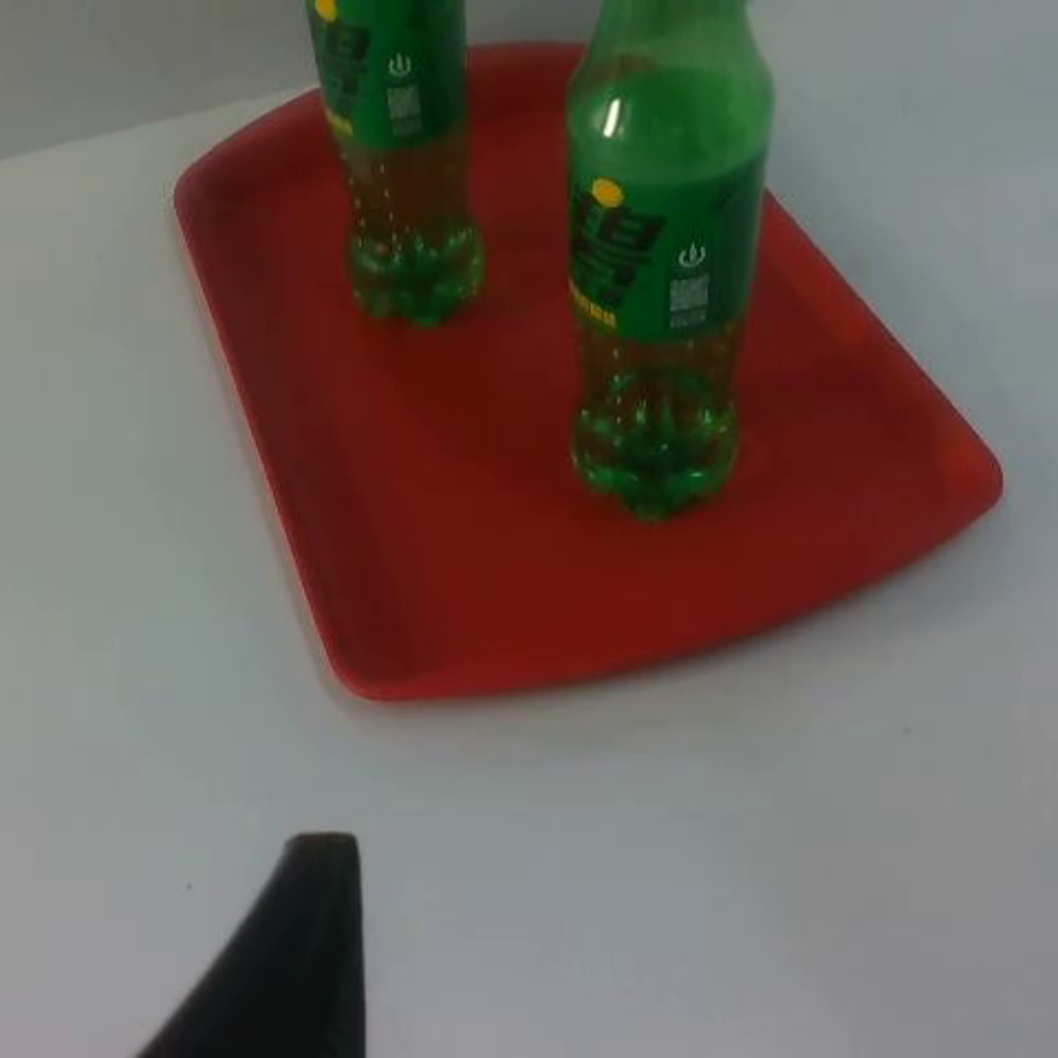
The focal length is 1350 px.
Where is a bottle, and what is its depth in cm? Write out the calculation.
Pixel: (668, 89)
Edge pixels: (571, 258), (754, 258)
Size in pixels = 754 − 571 = 183 px
True size ≈ 5.7 cm
Depth = focal length × true size ÷ size in pixels = 1350 × 5.7 ÷ 183 = 42.0 cm
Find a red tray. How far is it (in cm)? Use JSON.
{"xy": [463, 571], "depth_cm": 50.7}
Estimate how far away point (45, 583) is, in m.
0.53
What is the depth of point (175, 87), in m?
0.72
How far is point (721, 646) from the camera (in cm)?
47.8
